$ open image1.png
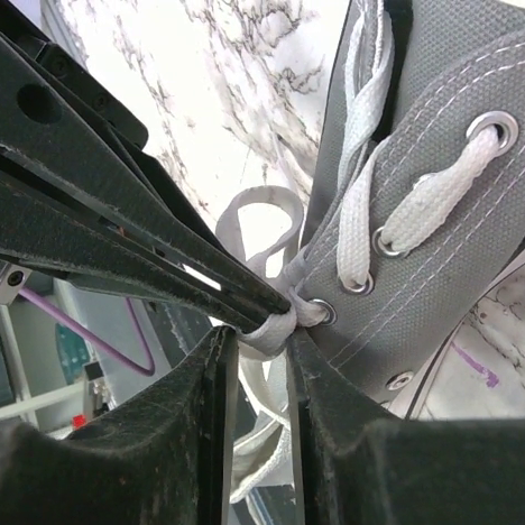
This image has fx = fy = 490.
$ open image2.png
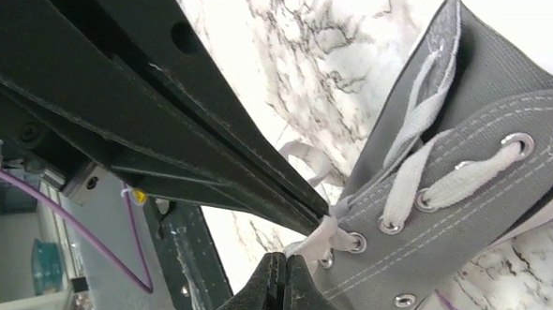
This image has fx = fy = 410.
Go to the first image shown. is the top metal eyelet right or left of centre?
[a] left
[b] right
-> [b]
